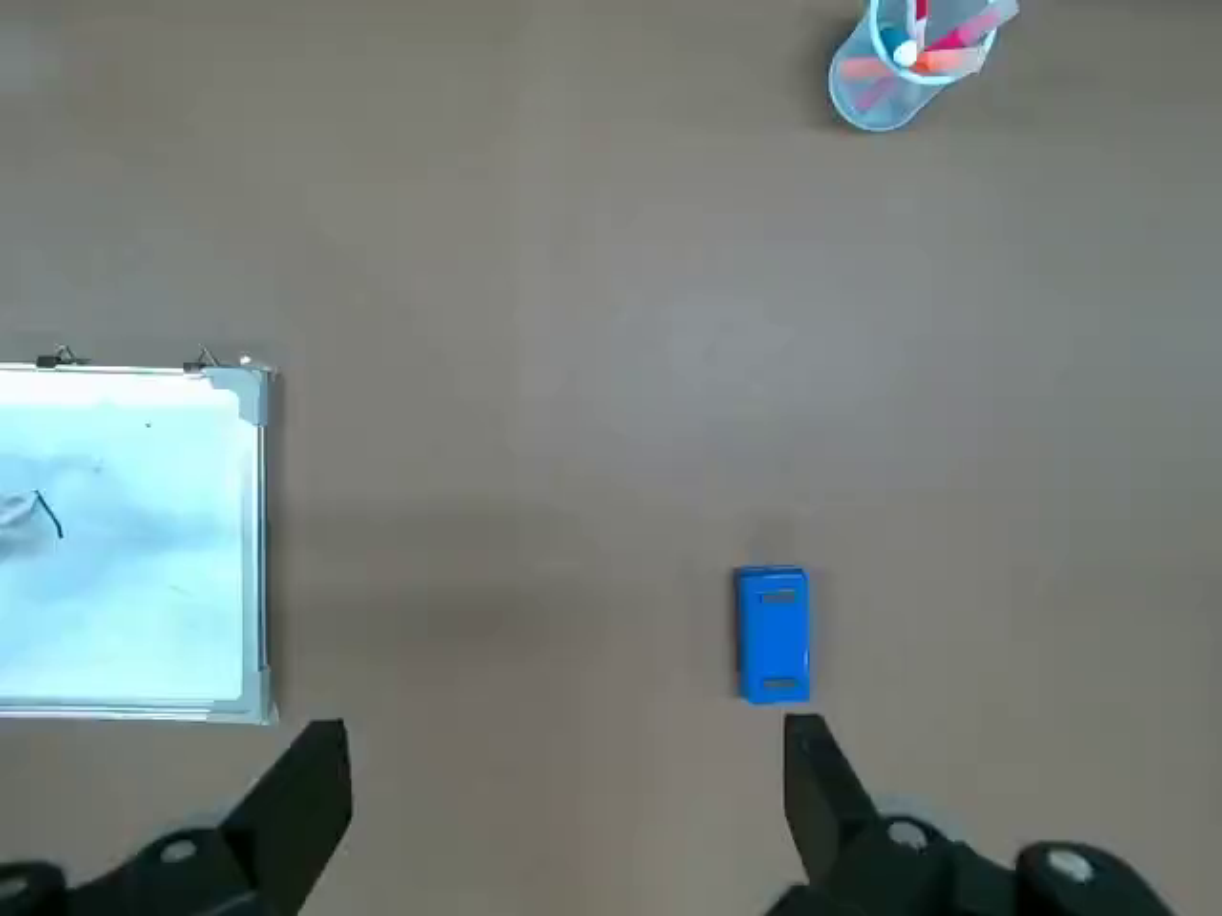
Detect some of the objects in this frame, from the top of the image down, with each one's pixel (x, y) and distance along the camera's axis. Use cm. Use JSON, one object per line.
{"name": "clear blue plastic cup", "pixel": [869, 88], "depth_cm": 55.6}
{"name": "small whiteboard", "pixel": [132, 500], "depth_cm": 60.7}
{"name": "blue whiteboard eraser", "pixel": [774, 638], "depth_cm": 59.7}

